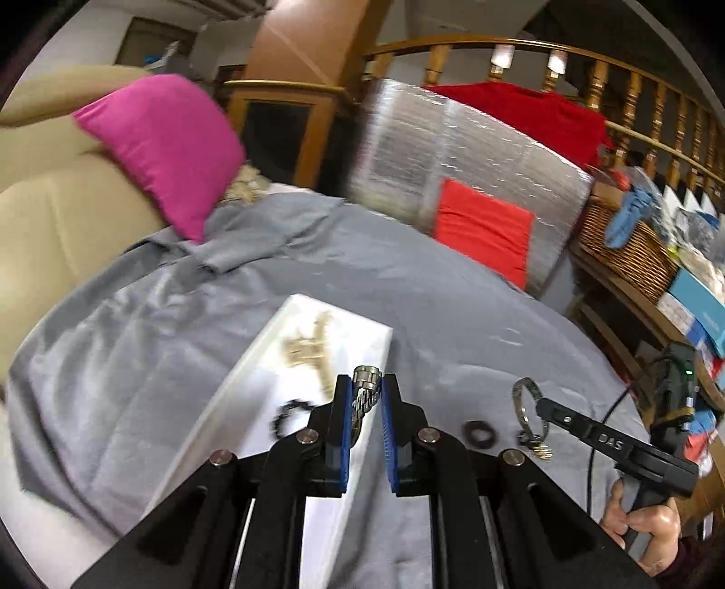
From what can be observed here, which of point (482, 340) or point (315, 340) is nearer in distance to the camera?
point (315, 340)

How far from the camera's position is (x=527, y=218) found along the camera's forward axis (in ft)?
3.124

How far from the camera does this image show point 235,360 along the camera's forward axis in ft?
1.008

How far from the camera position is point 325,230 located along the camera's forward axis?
0.643 m

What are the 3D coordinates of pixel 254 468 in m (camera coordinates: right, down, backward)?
(-0.031, 0.046, -0.067)

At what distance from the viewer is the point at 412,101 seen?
83.2 cm

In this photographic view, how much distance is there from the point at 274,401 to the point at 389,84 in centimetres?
112.3

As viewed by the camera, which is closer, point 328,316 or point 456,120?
point 328,316

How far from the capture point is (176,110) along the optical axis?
13.22 inches

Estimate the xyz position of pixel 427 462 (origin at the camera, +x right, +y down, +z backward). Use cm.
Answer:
(1.9, 4.4, -7.1)

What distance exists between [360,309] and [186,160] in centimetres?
43.4

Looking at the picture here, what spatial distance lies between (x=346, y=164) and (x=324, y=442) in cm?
114.7

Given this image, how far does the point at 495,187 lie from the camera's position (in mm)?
958

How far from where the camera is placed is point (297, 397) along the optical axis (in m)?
0.282

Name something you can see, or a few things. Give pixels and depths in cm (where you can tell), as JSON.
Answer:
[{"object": "black beaded bracelet", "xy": [287, 412]}, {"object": "white tray", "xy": [253, 362], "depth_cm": 27.6}, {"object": "beige sofa", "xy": [50, 200]}, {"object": "pink cushion", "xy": [163, 148], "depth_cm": 32.8}, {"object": "silver metal bracelet", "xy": [364, 389]}, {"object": "wicker basket", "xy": [630, 244]}]

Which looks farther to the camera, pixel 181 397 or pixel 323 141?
pixel 323 141

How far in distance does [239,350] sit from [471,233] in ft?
2.859

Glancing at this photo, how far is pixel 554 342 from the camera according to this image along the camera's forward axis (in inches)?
23.17
